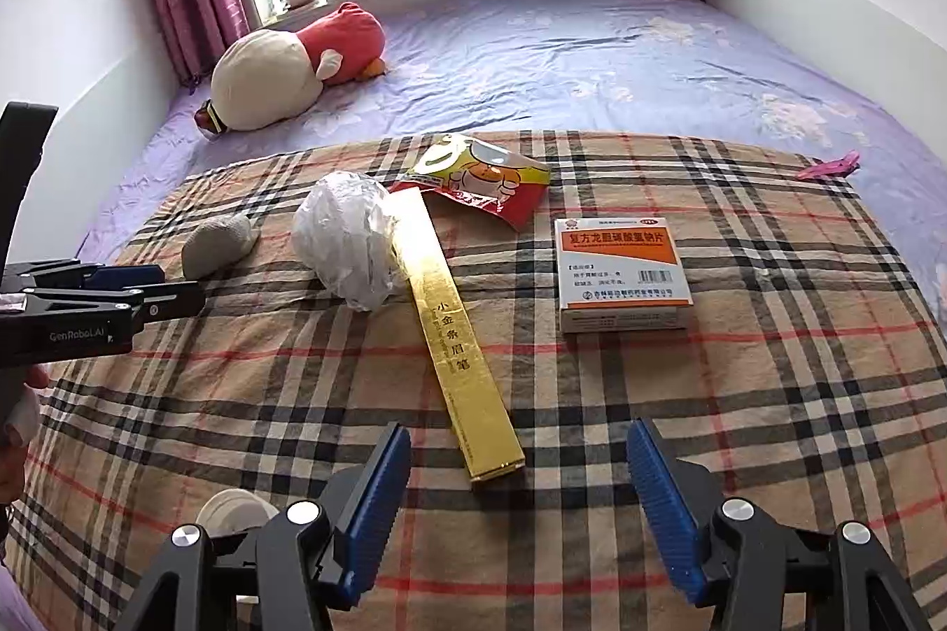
**Question:** If a portrait-mode effect kept the foreground crisp and blurred the background, which of the plush toy located at [293, 68] or the pink clip located at [832, 166] would end up blurrier?
**Answer:** The plush toy

**Question:** Sorting items by how far they are from the camera, closest first, does the plush toy located at [293, 68] come after the pink clip located at [832, 166]?
**Answer:** Yes

